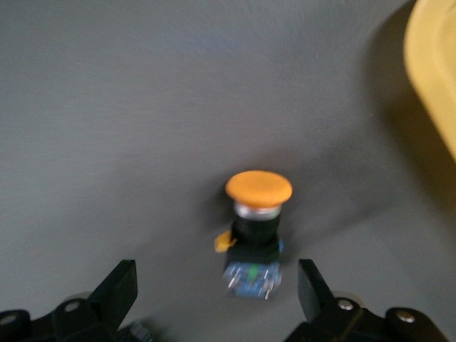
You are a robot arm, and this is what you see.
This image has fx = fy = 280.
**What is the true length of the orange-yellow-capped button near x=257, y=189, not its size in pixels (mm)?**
41 millimetres.

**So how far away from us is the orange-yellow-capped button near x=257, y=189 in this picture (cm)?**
16.7 centimetres.

